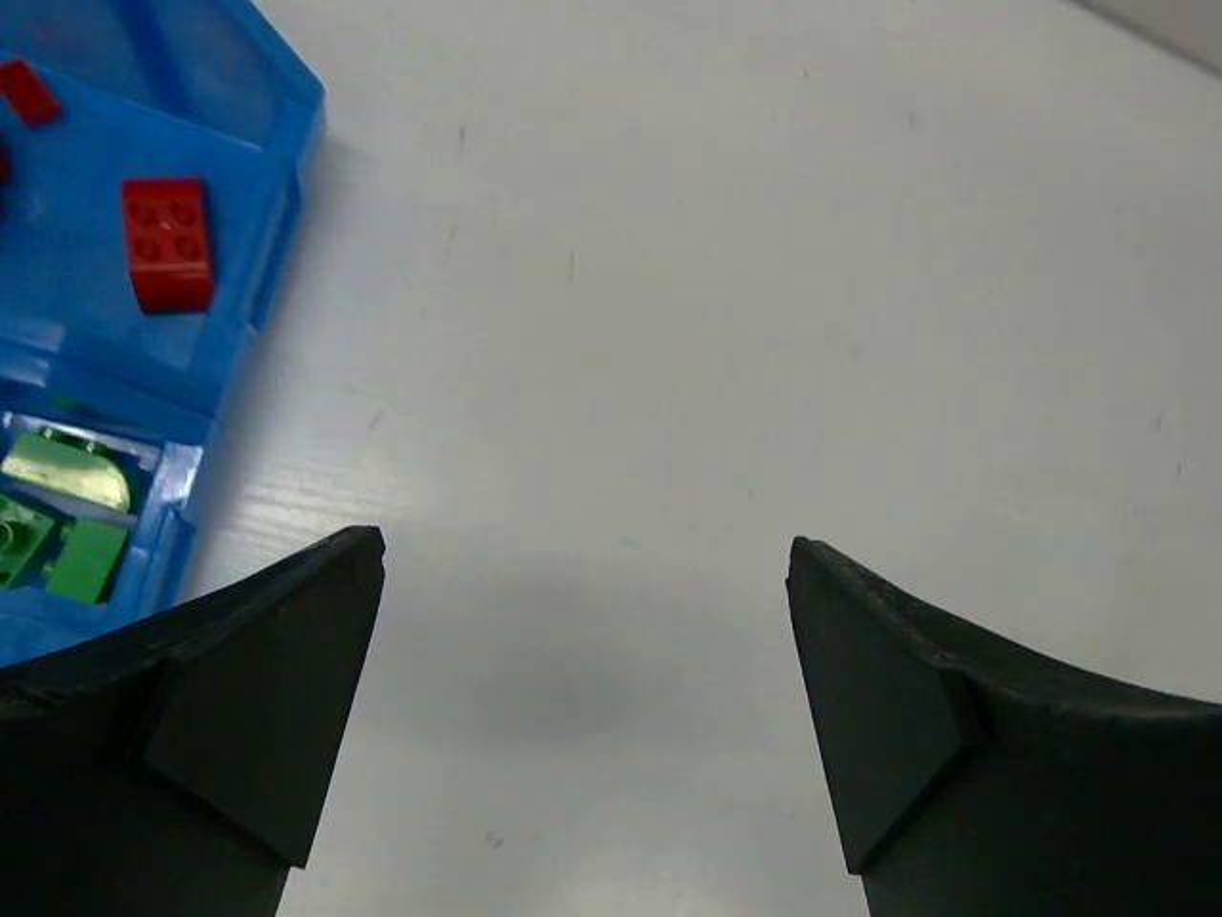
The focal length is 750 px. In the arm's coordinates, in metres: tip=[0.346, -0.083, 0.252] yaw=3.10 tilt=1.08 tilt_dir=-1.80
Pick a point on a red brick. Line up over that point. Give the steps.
Red brick: pixel (168, 243)
Where the gripper would land: (442, 570)
Error right in the picture ~ -0.128 m
Error up in the picture ~ 0.139 m
Picture right, in the arm's axes = (cos(yaw), sin(yaw)) = (cos(3.10), sin(3.10)) = (-0.999, 0.042)
Picture up, in the arm's axes = (-sin(yaw), cos(yaw)) = (-0.042, -0.999)
Move = error right * picture right + error up * picture up = -0.128 * (-0.999, 0.042) + 0.139 * (-0.042, -0.999) = (0.122, -0.144) m
New position = tip + move = (0.346, -0.083) + (0.122, -0.144) = (0.468, -0.227) m
Distance to move = sqrt(0.122**2 + (-0.144)**2) = 0.189 m
Lined up before the move (within 0.02 m)? 0.189 >= 0.02, so no
